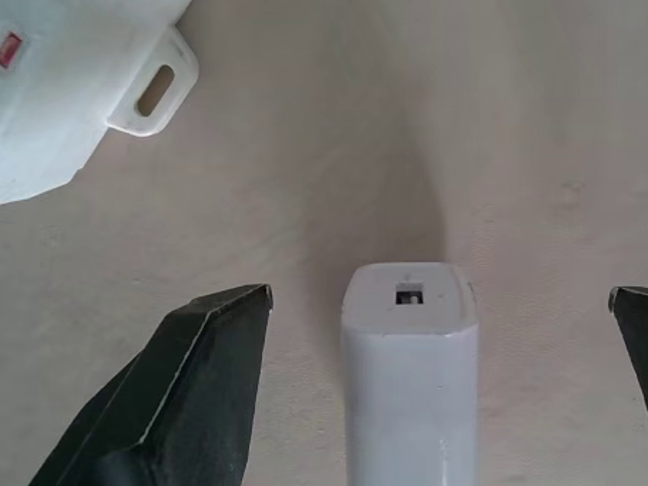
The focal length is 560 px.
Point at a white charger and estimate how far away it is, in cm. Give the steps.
Position in the image: (410, 325)
Edge pixels: (346, 416), (476, 416)
Size in the image = 476 - 346 = 130 px
Actual size ~ 2.3 cm
Depth = focal length * actual size / size in the image = 560 * 2.3 / 130 = 9.9 cm
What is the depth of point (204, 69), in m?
0.116
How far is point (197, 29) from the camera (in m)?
0.113
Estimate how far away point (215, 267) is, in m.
0.131
